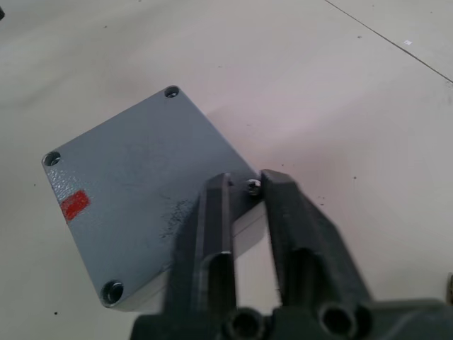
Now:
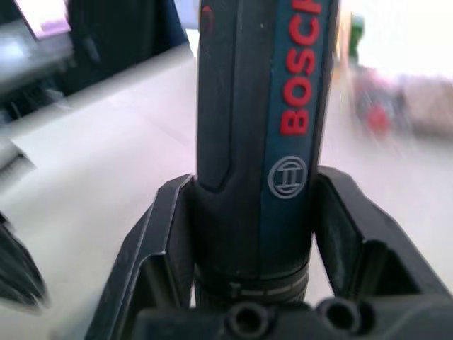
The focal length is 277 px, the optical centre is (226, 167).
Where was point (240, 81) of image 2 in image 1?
moved
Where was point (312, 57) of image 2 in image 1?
moved
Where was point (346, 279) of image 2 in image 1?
on the gripper
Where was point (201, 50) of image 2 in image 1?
moved
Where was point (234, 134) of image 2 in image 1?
moved
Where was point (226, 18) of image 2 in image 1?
moved
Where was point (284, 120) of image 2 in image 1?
moved
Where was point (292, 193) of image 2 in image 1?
moved
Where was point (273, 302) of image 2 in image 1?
on the gripper
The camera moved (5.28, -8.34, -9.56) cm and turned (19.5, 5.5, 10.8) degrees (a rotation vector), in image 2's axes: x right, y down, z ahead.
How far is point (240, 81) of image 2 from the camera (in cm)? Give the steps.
In image 1: it moved, so can't triangulate
Depth by eye: about 6.2 cm
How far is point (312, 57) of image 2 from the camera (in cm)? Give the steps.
In image 1: it moved, so can't triangulate
Depth by eye: about 6.2 cm
